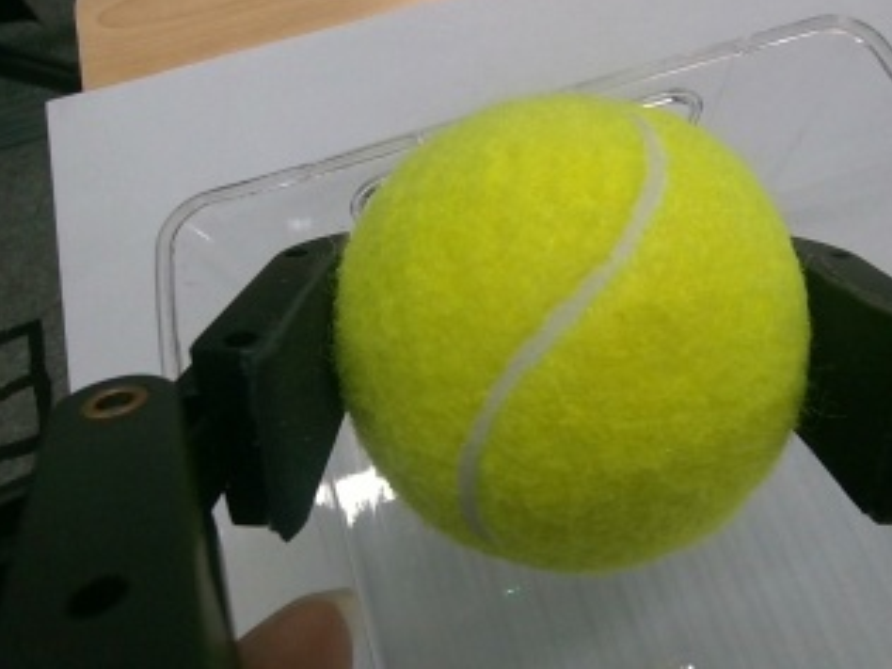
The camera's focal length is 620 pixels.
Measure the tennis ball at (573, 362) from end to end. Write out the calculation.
Actual size ≈ 6.6 cm
Endpoints: (573, 97), (573, 568)
Size in the image = 568 - 97 = 471 px
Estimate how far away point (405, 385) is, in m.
0.08
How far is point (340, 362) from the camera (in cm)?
9.2
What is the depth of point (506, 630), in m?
0.15
